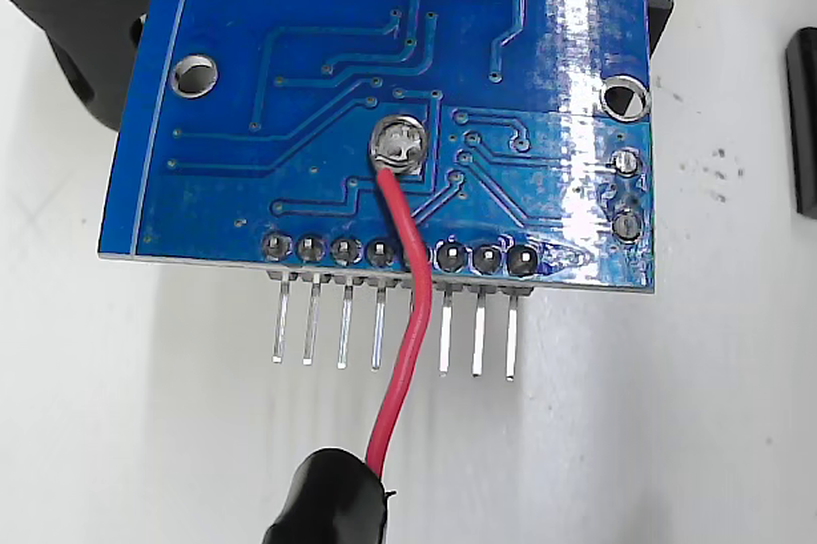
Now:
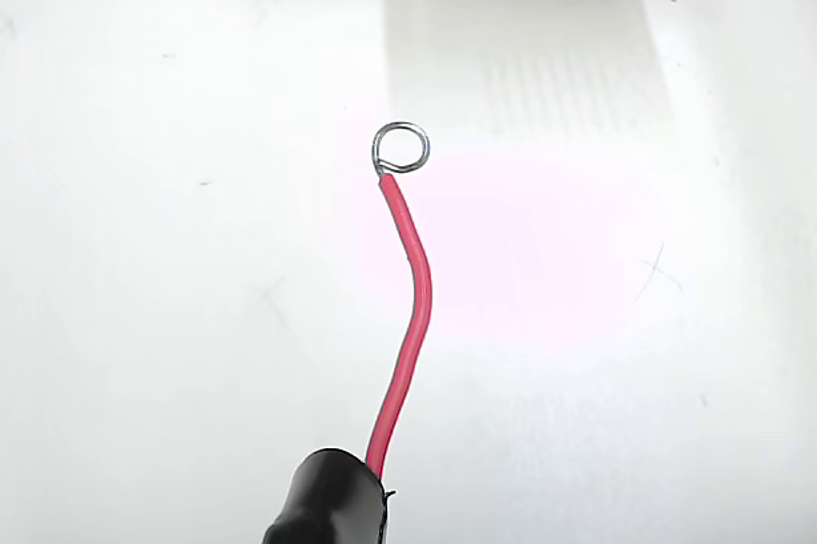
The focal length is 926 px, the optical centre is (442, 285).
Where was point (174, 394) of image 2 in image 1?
out of view
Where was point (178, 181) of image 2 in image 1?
out of view
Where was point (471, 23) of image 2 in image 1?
[262, 314]
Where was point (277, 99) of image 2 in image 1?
[17, 407]
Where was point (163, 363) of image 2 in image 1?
out of view
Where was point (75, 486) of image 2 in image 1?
out of view
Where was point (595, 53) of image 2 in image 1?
[430, 385]
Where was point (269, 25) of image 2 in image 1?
[17, 283]
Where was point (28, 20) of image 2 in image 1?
out of view
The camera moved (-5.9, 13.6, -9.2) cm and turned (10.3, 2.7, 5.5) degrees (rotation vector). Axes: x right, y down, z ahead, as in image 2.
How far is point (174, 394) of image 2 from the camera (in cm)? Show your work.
In image 1: out of view, so can't triangulate
Depth ≈ 24.0 cm
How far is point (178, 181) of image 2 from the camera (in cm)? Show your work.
In image 1: out of view, so can't triangulate
Depth ≈ 26.8 cm
